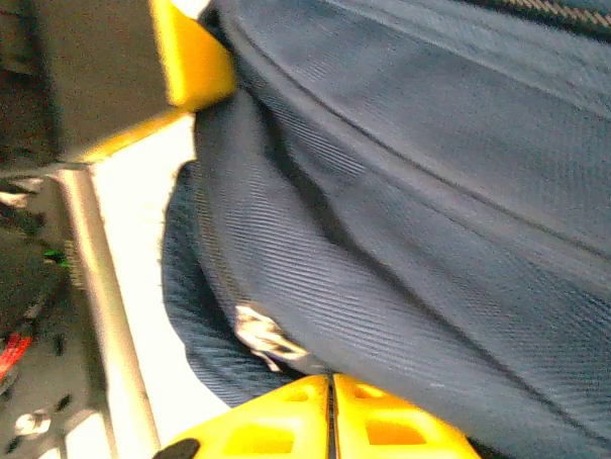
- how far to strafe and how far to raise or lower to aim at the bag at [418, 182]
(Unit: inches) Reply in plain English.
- Roughly 0.7 in right and 1.9 in up.
